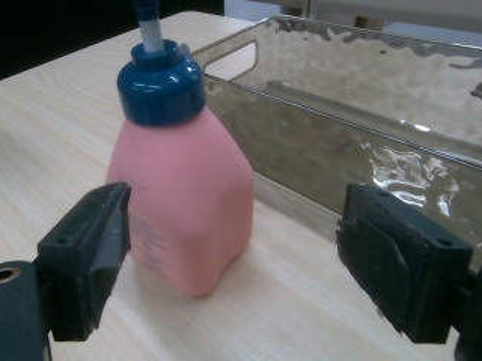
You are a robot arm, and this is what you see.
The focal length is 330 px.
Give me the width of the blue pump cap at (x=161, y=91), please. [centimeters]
3.4 centimeters.
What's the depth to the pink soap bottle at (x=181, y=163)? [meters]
0.145 meters.
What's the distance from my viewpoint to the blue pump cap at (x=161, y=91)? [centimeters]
13.1 centimeters.
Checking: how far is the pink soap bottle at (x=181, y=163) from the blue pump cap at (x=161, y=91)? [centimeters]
3.2 centimeters.
